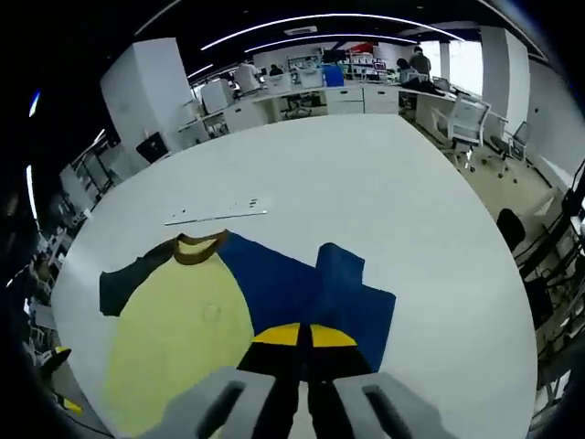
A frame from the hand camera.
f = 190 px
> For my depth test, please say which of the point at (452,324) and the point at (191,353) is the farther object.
point at (191,353)
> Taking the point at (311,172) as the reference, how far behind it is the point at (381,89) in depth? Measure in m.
1.009
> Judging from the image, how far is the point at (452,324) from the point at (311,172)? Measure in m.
0.388
